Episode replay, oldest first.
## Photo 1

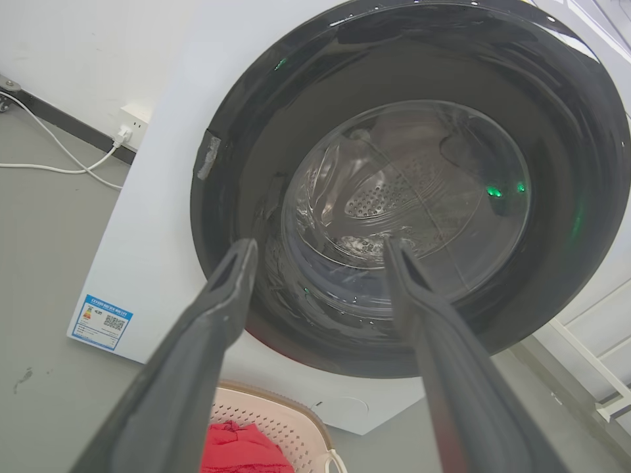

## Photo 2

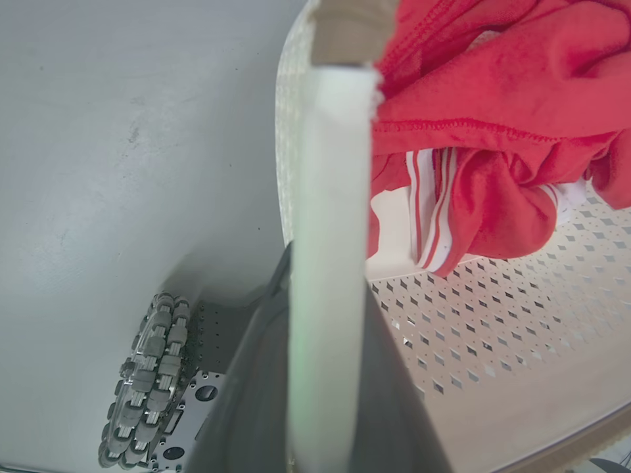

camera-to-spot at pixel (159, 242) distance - 0.46 m
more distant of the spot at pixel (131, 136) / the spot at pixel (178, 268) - The spot at pixel (178, 268)
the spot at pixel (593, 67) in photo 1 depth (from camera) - 0.29 m
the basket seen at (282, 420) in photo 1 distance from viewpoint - 0.55 m
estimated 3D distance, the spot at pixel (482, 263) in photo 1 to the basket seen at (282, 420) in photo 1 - 0.41 m
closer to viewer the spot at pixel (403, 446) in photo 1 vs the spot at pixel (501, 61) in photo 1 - The spot at pixel (501, 61) in photo 1
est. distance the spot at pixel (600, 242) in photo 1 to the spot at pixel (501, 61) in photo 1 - 0.26 m
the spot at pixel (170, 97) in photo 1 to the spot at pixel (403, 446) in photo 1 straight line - 0.87 m
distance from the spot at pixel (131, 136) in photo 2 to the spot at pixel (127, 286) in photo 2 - 0.22 m
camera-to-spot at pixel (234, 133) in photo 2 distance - 0.42 m
